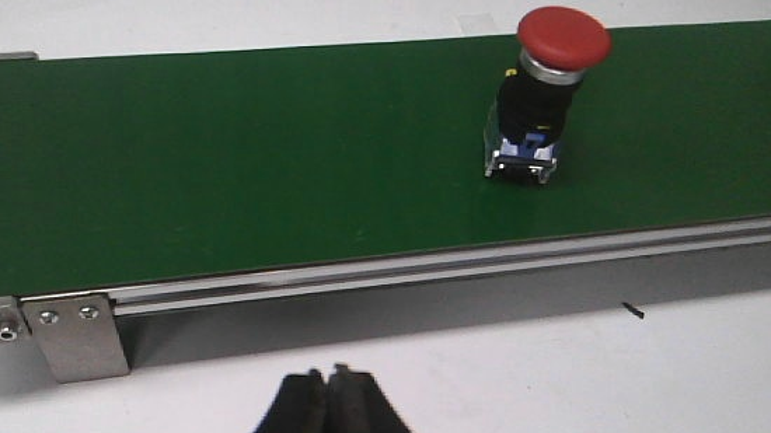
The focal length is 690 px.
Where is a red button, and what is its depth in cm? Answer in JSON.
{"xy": [564, 38], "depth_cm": 28.7}
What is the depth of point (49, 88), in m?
0.354
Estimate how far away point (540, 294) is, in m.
0.387
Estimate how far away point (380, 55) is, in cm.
39.2
